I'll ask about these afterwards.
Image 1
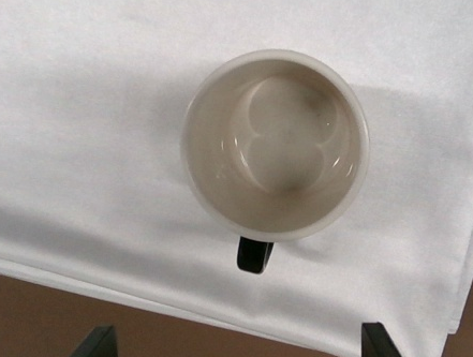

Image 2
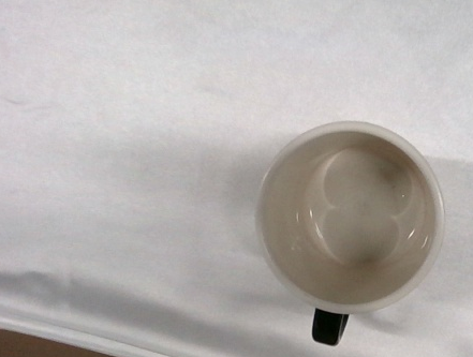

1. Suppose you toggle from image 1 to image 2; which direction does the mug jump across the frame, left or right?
right
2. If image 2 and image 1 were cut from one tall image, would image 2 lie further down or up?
up
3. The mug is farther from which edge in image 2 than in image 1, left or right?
left
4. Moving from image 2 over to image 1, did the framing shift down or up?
down
